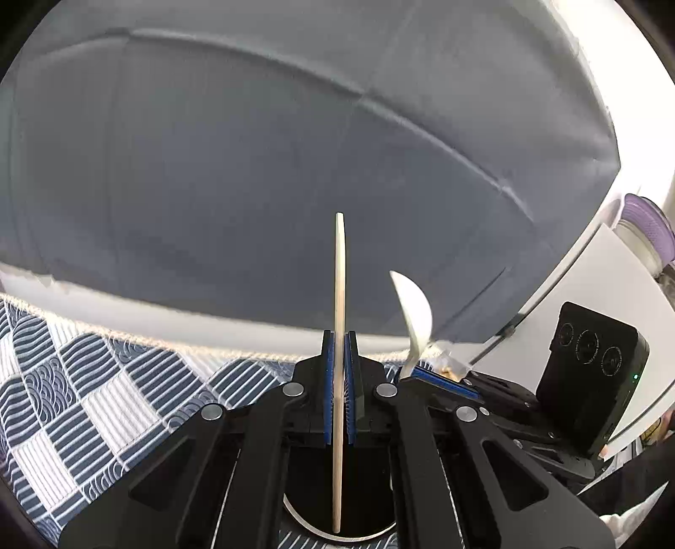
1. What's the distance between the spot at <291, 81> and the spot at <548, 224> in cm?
~45.2 cm
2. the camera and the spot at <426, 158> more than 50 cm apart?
Nope
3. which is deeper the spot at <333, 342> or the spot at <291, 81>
The spot at <291, 81>
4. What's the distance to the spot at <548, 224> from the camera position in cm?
~34.1 cm
